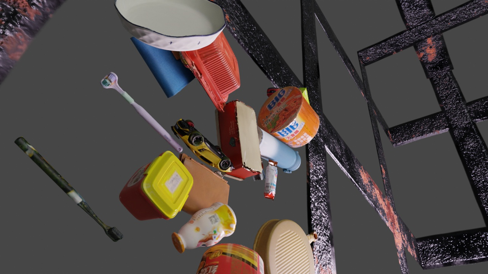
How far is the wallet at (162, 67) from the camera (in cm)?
69.5
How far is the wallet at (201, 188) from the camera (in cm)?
65.7
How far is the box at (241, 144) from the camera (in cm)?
79.5
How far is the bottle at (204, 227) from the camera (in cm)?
59.2
